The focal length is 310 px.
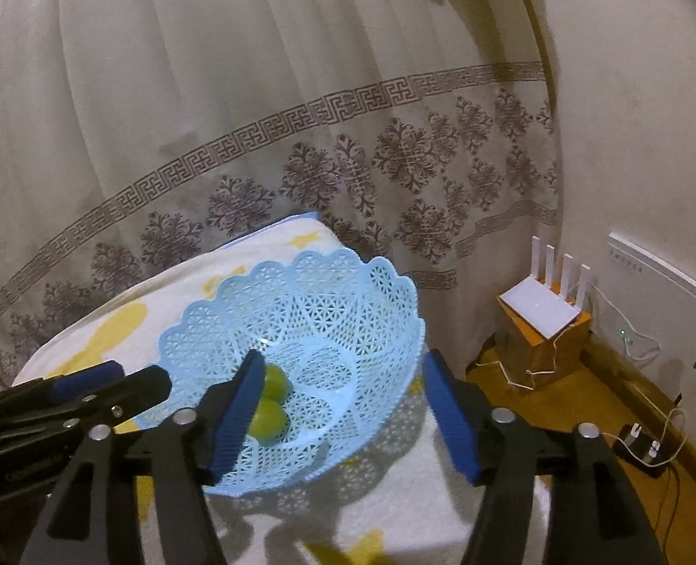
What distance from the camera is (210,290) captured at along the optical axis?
379mm

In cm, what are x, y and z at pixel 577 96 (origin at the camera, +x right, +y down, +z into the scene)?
(54.7, -43.3, 47.8)

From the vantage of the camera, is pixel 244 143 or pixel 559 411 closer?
pixel 244 143

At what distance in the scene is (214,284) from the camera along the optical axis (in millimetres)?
387

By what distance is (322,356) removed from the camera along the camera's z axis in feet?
0.797

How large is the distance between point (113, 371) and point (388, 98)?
0.534 meters

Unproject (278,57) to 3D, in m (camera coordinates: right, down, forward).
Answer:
(-0.123, -0.406, 0.440)

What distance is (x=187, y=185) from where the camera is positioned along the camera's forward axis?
505mm

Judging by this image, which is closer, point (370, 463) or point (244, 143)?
point (370, 463)

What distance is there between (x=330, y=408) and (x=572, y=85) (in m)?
0.822

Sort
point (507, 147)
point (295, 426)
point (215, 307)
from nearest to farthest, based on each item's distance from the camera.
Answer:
1. point (295, 426)
2. point (215, 307)
3. point (507, 147)

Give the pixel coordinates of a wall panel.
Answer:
(667, 295)

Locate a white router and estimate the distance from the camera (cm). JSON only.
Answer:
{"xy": [541, 305], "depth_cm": 75.9}

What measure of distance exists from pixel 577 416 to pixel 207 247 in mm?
1104

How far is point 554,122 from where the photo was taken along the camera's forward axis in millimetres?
585

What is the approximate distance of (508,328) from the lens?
829mm

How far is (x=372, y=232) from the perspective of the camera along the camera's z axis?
21.60 inches

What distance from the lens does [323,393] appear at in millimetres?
212

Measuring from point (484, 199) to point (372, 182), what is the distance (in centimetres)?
37.7
